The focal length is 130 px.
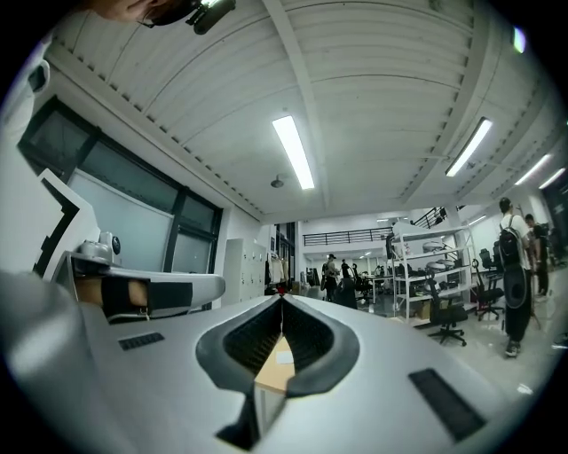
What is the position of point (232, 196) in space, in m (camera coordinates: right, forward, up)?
(-1.011, 2.543, 0.656)

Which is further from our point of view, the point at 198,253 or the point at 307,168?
the point at 198,253

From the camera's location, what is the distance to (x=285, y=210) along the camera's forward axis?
3458 mm

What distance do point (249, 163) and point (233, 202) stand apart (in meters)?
1.002

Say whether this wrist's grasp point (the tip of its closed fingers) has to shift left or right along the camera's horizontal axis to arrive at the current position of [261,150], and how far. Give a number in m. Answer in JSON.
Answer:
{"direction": "left", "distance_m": 0.298}

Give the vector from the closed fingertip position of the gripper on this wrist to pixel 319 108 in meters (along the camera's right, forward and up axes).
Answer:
(0.386, 0.992, 1.317)

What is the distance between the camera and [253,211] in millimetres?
3226

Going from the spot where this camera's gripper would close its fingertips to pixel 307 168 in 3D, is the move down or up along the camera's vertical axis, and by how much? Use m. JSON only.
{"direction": "up", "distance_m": 0.798}

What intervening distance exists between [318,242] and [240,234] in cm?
348.9

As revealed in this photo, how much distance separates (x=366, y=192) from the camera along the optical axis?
8.195ft

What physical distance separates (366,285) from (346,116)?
4.110 m

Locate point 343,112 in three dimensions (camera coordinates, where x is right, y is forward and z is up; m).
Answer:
(0.637, 1.098, 1.259)

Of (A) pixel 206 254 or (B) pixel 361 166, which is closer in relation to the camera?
(B) pixel 361 166

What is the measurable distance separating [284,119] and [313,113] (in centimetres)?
32.3

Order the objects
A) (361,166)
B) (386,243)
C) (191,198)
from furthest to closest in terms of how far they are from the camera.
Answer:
(386,243) → (191,198) → (361,166)

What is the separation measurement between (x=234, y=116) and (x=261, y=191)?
5.085 feet

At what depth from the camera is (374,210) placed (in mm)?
2703

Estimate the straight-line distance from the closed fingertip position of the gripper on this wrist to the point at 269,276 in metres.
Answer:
3.363

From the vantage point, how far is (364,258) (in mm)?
5052

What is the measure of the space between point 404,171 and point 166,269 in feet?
13.317

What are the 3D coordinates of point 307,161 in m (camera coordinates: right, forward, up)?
(0.277, 1.449, 0.785)

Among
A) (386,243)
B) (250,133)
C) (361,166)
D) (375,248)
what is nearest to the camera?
(250,133)

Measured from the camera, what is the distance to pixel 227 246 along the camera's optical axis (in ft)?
7.632

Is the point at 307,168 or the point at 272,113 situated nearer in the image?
the point at 272,113

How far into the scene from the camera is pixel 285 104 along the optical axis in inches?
42.22

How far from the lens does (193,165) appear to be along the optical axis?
1.667 m

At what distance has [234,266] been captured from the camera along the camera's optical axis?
215.8cm
